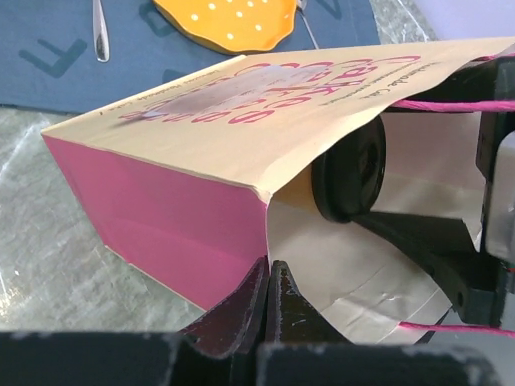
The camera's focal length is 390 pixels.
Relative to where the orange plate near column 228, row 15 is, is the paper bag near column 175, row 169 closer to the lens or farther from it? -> Closer.
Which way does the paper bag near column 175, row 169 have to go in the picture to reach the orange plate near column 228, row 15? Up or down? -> Up.
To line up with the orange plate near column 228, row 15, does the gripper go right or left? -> Left.
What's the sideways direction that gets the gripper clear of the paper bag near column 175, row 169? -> Right.
